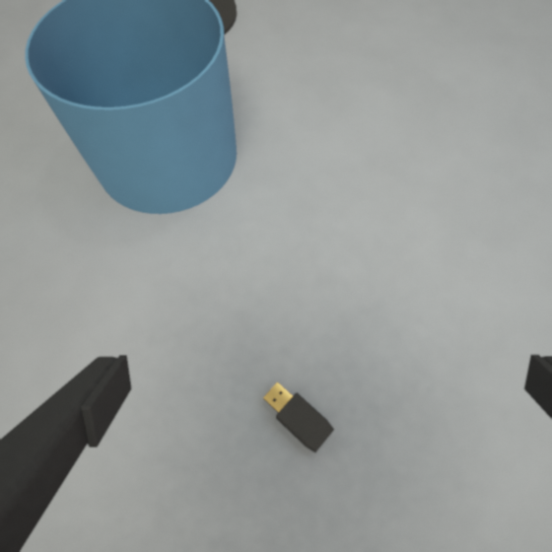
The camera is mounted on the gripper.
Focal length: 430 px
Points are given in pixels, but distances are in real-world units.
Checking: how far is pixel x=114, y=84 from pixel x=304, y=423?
0.271 meters.
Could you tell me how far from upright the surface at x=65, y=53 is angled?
1 degree.
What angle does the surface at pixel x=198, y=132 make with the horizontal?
89 degrees.
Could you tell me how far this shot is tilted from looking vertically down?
26 degrees.
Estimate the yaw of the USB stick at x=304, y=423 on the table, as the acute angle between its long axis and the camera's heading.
46 degrees.
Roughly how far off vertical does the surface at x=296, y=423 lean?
89 degrees.
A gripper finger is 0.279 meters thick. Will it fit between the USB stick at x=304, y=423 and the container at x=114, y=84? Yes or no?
No.
